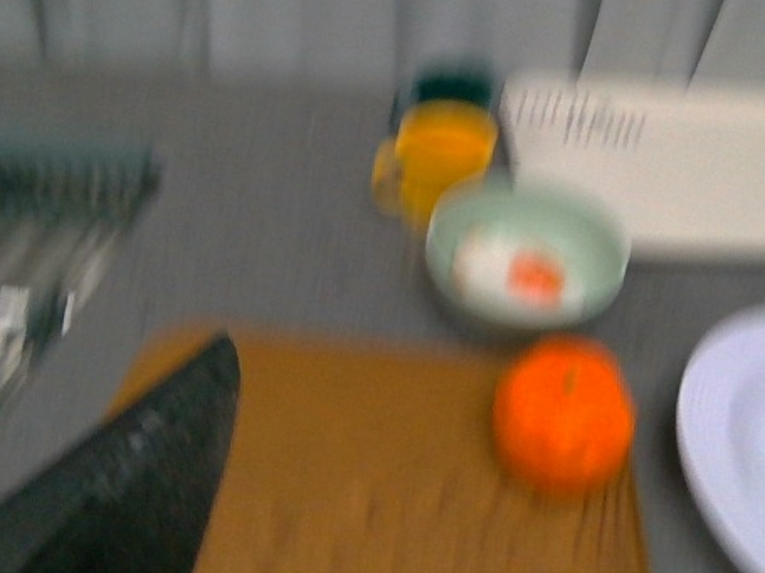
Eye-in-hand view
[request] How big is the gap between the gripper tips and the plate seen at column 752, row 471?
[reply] It measures 0.357 meters.
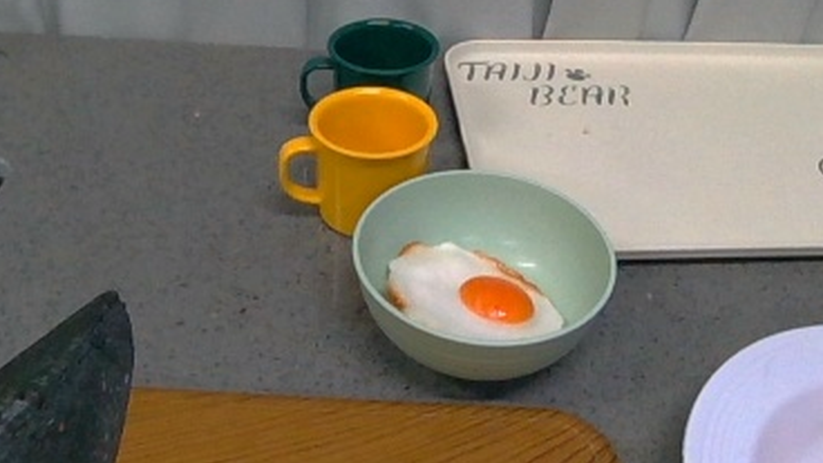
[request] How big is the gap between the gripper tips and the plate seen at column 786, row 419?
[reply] It measures 0.368 meters.
